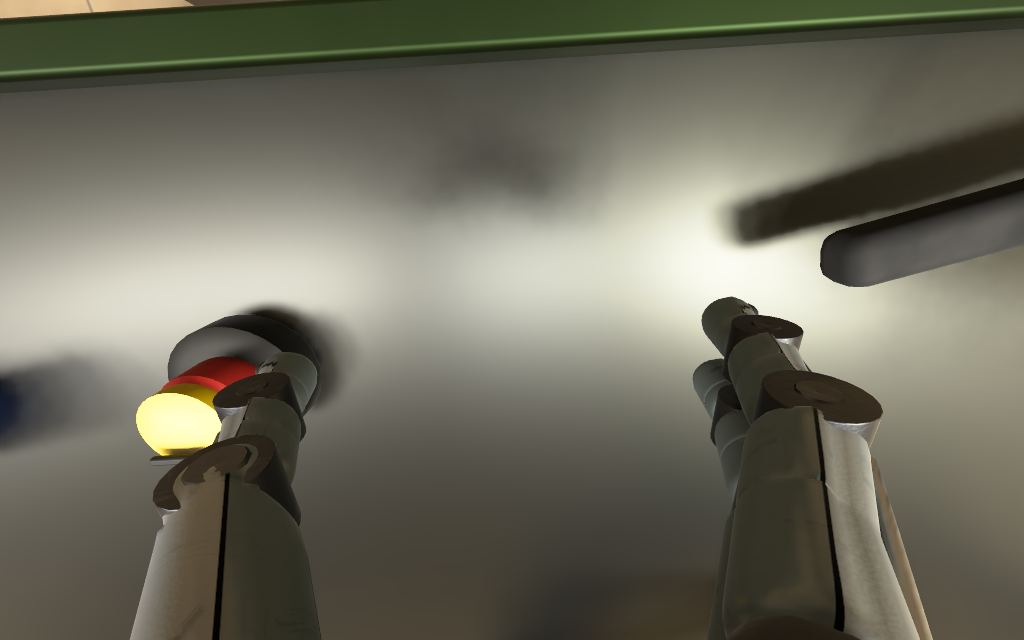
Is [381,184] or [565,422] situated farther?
[565,422]

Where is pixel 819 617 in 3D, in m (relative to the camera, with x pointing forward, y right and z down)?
(0.036, 0.030, 0.029)

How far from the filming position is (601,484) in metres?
0.369

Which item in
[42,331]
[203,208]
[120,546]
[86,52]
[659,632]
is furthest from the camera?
[659,632]

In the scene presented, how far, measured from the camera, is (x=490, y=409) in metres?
0.334

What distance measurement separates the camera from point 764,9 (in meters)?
0.204

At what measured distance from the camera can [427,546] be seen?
0.397 m

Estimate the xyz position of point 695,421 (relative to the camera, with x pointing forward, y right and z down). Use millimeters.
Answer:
(342, 171, 95)

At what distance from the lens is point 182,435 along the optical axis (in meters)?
0.234

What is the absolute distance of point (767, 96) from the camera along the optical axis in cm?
24.6

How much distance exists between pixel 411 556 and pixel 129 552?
30.1cm

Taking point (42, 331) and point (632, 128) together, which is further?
point (42, 331)

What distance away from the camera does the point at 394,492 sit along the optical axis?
1.209 ft

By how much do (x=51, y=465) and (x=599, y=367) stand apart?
0.525 metres

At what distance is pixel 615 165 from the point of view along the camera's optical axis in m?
0.260

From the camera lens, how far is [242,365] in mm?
268

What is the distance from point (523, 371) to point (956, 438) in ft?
1.399

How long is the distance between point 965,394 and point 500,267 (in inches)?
17.36

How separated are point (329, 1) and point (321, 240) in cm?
14.4

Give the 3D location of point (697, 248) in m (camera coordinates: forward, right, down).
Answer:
(0.283, 0.143, -0.055)

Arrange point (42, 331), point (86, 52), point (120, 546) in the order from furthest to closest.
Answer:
1. point (120, 546)
2. point (42, 331)
3. point (86, 52)

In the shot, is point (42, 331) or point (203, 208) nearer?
point (203, 208)

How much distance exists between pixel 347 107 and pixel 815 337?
0.406m
